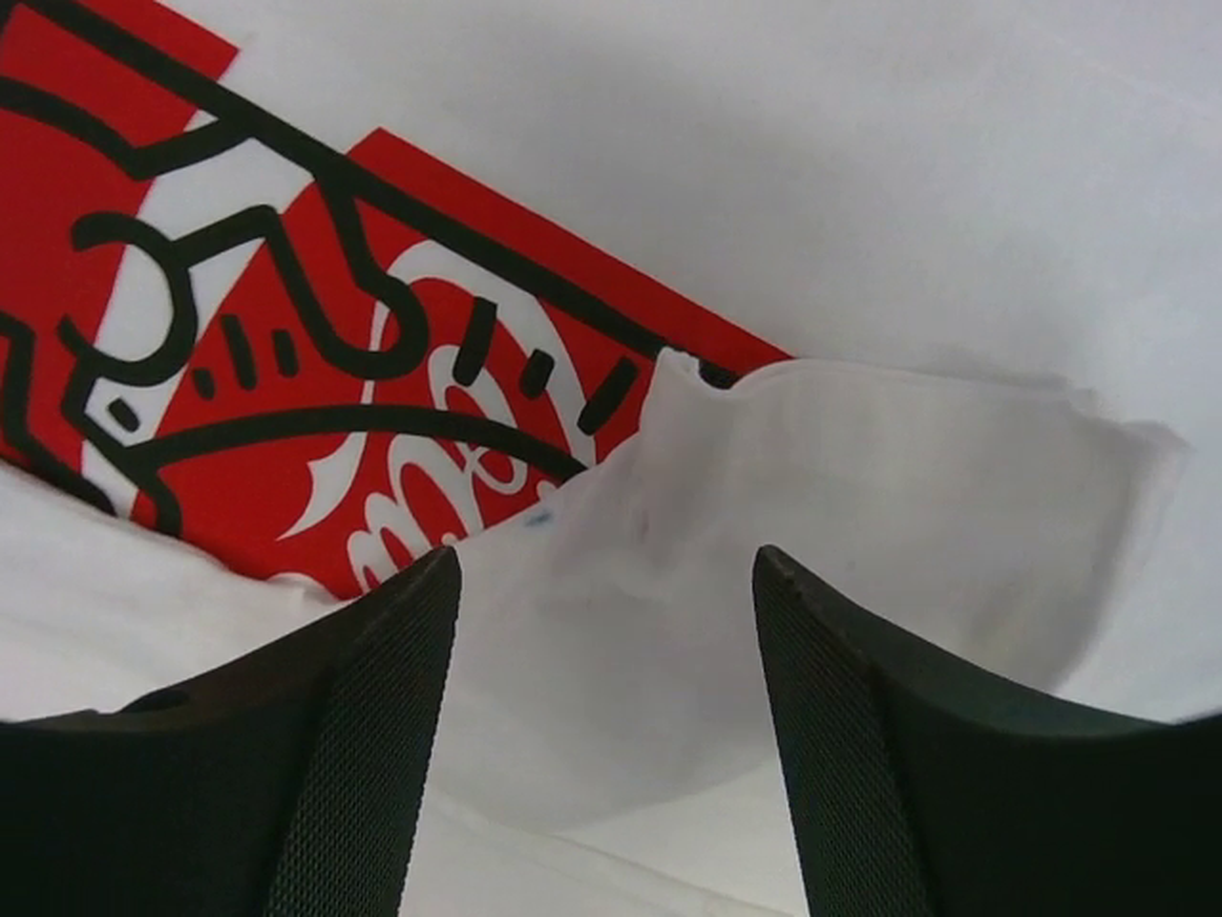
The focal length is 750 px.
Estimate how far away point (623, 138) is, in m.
0.164
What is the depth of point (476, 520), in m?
0.197
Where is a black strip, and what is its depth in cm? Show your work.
Pixel: (478, 342)
Edge pixels: (463, 384), (489, 300)
Span in the image = √((489 - 463)² + (384 - 300)²) = 88 px
Actual span ≈ 2.2 cm
Depth = focal length · actual span / span in the image = 750 · 2.2 / 88 = 18.8 cm
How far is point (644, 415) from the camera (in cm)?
18.3
